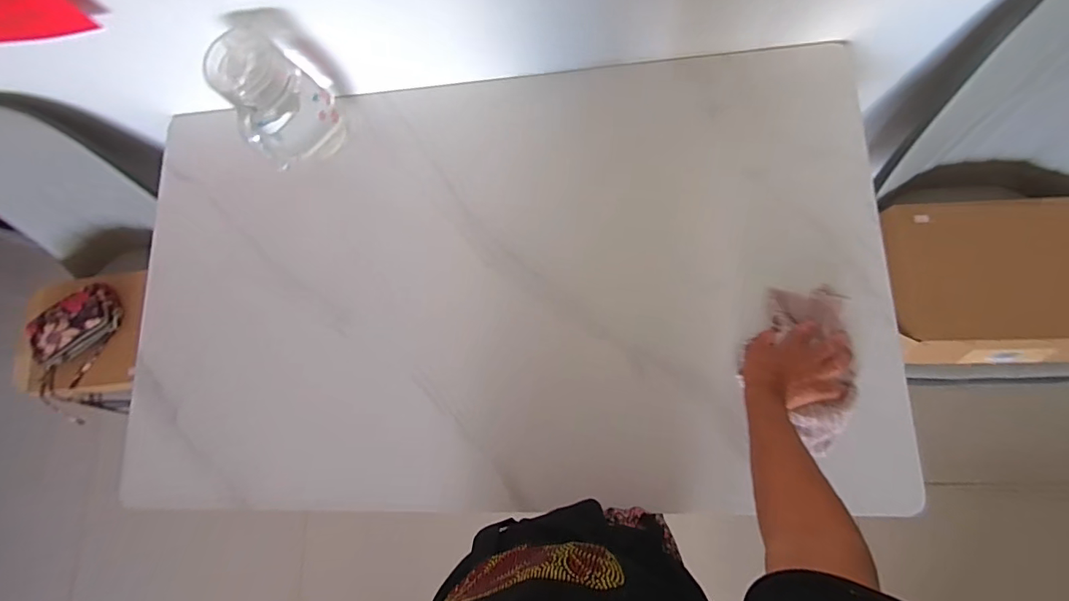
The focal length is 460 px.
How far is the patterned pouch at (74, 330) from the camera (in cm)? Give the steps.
Edges: (30, 348), (122, 302)
True span ≈ 23.0 cm
Span in the image = sqrt((122 - 30)^2 + (348 - 302)^2) = 103 px
Depth = focal length * true span / span in the image = 460 * 23.0 / 103 = 102.7 cm
